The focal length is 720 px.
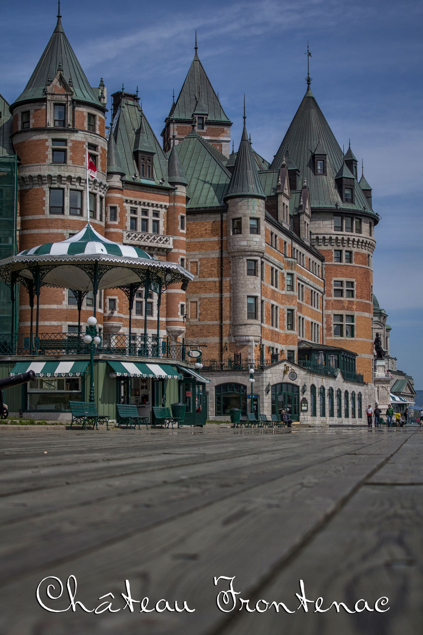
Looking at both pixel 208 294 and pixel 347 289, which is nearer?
pixel 208 294

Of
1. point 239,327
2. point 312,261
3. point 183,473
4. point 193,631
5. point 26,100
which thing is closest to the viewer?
point 193,631

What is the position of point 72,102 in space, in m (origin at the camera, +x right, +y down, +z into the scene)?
(-8.77, -13.52, 45.19)

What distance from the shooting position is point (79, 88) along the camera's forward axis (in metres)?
46.2

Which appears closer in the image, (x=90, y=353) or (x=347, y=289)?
(x=90, y=353)

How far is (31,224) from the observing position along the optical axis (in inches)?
1757

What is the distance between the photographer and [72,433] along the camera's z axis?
15273mm

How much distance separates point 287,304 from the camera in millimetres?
61625

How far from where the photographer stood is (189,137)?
206 ft

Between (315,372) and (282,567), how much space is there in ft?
186

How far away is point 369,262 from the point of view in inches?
3009

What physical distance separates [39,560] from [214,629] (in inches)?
19.6

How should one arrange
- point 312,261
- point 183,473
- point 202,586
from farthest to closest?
point 312,261
point 183,473
point 202,586

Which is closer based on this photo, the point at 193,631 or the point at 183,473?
the point at 193,631

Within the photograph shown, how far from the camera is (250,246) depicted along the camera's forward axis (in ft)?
176

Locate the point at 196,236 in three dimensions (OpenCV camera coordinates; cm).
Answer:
(-118, -624, 5509)

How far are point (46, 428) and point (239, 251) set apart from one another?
33.9 m

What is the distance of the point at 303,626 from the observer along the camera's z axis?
1.17 meters

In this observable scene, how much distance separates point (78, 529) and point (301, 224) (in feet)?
222

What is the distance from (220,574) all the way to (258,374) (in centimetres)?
5017

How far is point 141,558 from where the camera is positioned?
4.81 feet

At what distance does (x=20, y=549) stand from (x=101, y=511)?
600 millimetres

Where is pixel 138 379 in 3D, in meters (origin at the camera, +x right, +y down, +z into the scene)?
(-3.55, 3.03, 34.94)
